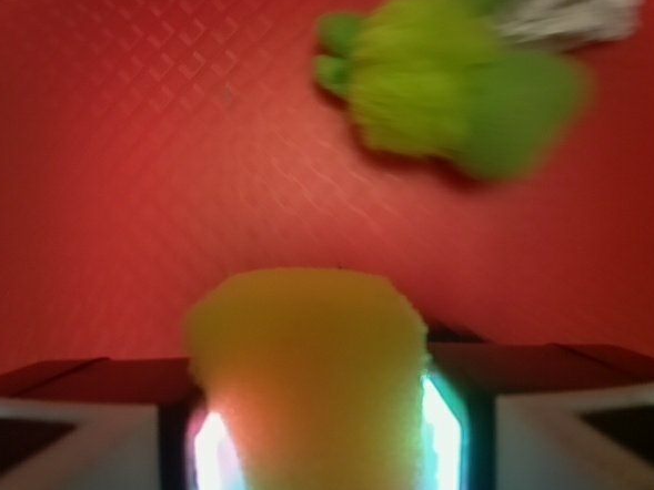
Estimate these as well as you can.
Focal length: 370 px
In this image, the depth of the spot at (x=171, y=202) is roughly 13.3 centimeters.
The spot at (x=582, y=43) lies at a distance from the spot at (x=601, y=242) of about 7.5 centimeters.
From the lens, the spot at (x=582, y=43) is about 12.9 centimeters away.
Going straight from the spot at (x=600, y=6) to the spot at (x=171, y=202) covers 17.3 centimeters.
